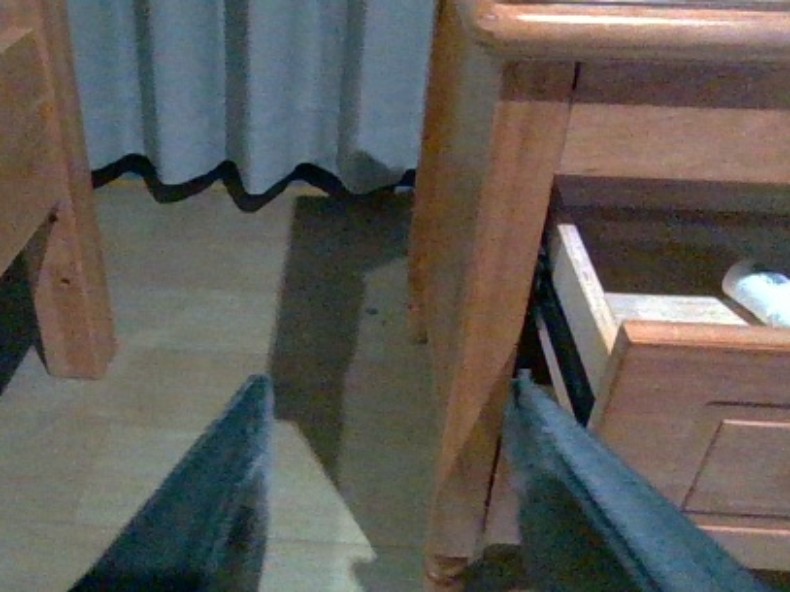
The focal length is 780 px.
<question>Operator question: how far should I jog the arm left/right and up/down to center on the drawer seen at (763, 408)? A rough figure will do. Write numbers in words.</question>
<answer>Right: eighteen centimetres / down: fifteen centimetres.</answer>
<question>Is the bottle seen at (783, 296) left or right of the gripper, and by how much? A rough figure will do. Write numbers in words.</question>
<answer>Right: twenty-four centimetres.</answer>
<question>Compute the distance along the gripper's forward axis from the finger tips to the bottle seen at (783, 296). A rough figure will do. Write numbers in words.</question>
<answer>Twenty-six centimetres.</answer>
